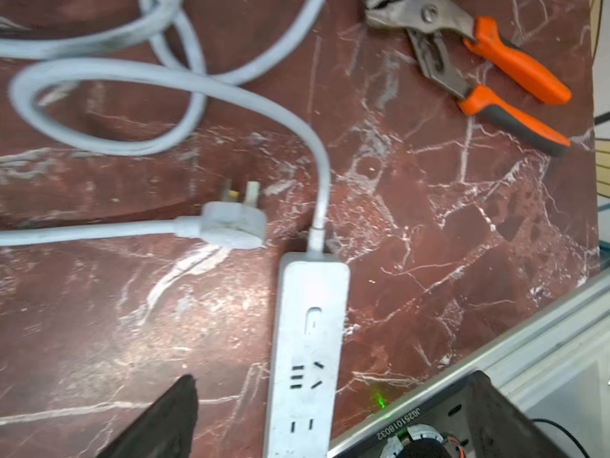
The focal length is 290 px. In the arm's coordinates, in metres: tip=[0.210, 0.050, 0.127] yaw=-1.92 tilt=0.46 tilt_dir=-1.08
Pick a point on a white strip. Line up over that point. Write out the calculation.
White strip: pixel (307, 362)
Spot straight below the gripper: (284, 289)
Gap right in the picture ≈ 0.015 m
Gap up in the picture ≈ -0.050 m
Picture right, in the arm's axes = (cos(yaw), sin(yaw)) = (cos(-1.92), sin(-1.92)) = (-0.342, -0.940)
Picture up, in the arm's axes = (-sin(yaw), cos(yaw)) = (0.940, -0.342)
Move = gap right × picture right + gap up × picture up = 0.015 × (-0.342, -0.940) + (-0.050) × (0.940, -0.342) = (-0.052, 0.003) m
New position = tip + move = (0.210, 0.050) + (-0.052, 0.003) = (0.158, 0.053) m
Distance to move = √((-0.052)² + 0.003²) = 0.052 m
Lined up to begin with (within 0.02 m)? 0.052 ≥ 0.02, so no
